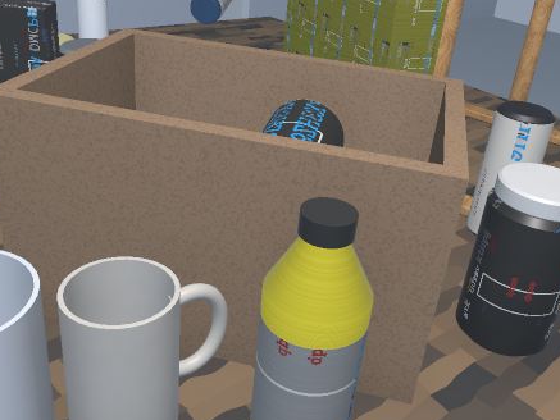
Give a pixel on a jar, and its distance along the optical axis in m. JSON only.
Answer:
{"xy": [524, 258], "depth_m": 0.427}

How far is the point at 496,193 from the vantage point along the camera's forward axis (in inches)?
17.33

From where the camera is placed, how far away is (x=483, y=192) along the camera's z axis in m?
0.605

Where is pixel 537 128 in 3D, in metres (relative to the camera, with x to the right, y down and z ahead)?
(0.232, -0.073, 0.557)

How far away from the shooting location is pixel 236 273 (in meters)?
0.407

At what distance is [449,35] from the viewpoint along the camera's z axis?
61.4 centimetres

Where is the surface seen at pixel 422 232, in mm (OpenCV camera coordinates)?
(83, 13, 361)

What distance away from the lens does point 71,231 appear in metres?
0.425

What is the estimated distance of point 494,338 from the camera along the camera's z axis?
1.523ft

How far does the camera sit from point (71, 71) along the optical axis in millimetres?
460

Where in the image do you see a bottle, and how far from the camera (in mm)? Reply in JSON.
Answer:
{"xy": [310, 342], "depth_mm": 319}

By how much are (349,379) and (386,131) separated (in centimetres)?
25.5

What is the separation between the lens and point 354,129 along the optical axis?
0.539 meters
